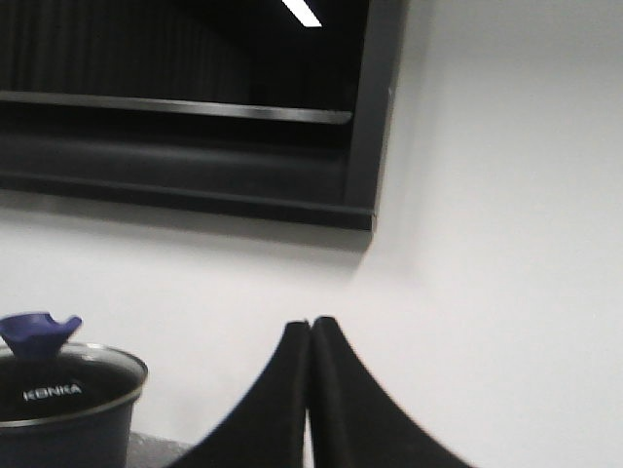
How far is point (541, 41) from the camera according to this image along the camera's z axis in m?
0.537

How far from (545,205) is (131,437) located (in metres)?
0.573

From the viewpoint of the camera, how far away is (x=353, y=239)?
0.594m

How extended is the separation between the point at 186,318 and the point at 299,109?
0.310 meters

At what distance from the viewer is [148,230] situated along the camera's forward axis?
655 mm

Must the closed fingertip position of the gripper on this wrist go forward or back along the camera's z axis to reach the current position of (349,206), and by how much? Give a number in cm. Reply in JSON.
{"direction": "forward", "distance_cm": 40.4}

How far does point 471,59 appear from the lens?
1.818 ft

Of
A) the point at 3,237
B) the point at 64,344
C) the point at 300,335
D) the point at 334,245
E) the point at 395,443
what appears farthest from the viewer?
the point at 3,237

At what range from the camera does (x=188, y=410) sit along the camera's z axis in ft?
2.067

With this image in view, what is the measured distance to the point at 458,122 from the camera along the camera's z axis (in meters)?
0.556

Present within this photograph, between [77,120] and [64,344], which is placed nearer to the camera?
[64,344]

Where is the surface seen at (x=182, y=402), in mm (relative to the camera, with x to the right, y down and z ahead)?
(-175, 234, 632)

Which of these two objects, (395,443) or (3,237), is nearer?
(395,443)

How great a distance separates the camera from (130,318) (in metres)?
0.651

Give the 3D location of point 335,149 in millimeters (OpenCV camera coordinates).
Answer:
(24, -90, 579)

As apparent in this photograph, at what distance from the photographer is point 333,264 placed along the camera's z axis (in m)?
0.600

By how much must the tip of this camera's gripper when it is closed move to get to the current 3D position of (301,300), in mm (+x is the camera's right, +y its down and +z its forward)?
(-19, 66, 490)

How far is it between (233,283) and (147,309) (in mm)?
126

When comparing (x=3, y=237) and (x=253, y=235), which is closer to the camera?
(x=253, y=235)

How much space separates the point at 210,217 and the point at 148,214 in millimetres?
91

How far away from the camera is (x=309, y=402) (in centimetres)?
9.2

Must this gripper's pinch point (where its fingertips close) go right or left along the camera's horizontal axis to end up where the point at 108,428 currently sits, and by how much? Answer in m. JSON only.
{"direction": "left", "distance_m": 0.146}

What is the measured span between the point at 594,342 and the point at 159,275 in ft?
1.739

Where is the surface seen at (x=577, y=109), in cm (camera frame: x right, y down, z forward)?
(28.7, -12.5, 52.6)

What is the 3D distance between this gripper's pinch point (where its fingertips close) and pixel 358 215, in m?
0.408

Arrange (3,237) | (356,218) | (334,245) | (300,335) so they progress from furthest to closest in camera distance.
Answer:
(3,237)
(334,245)
(356,218)
(300,335)
